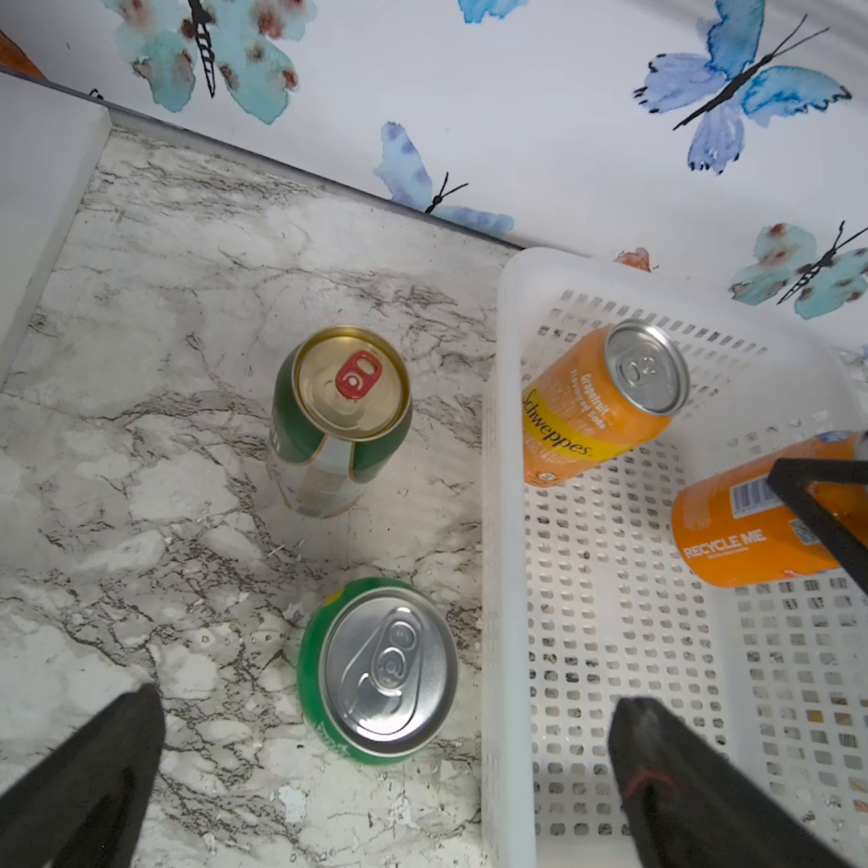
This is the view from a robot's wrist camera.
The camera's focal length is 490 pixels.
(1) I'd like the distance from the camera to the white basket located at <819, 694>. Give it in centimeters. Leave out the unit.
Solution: 29.6
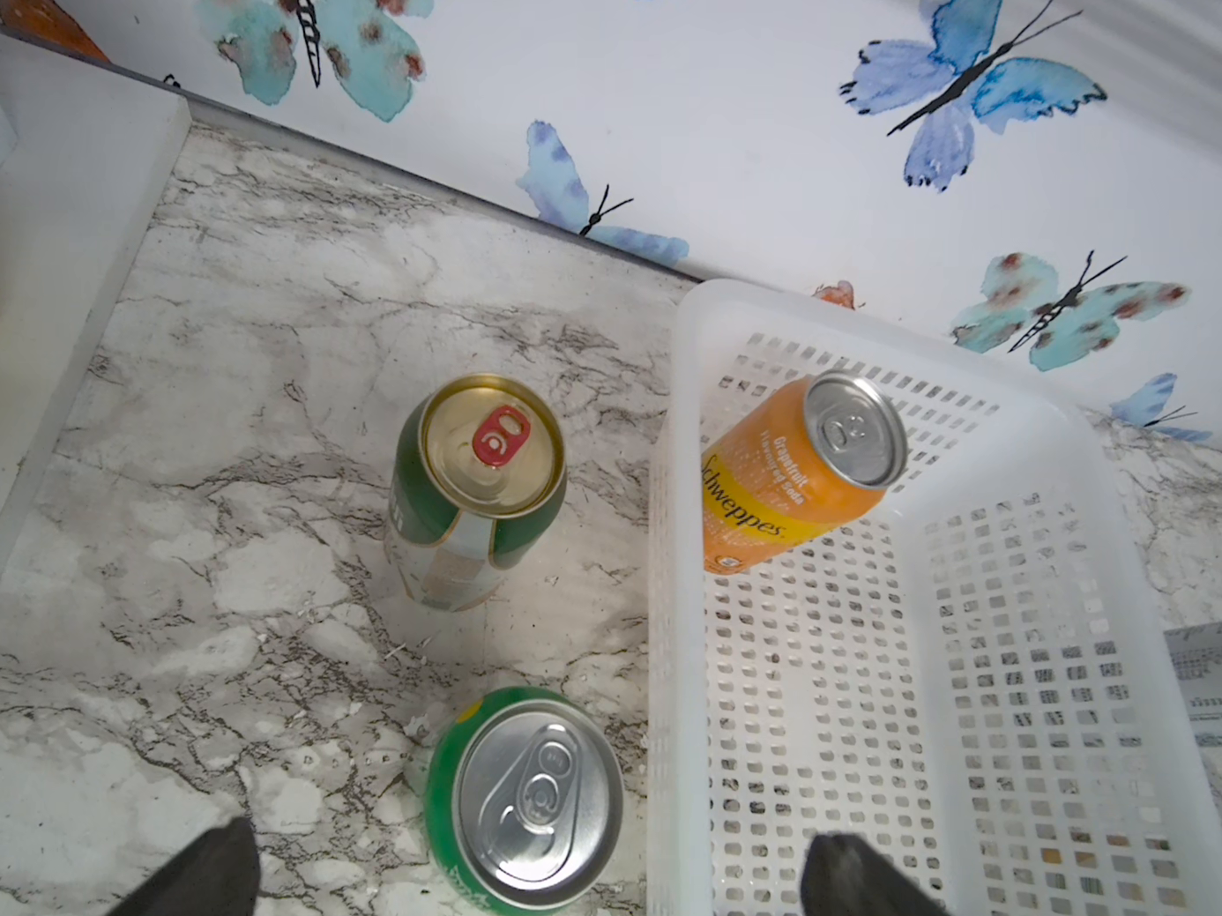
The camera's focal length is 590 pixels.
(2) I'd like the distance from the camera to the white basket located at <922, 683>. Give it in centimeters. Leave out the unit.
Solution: 36.5
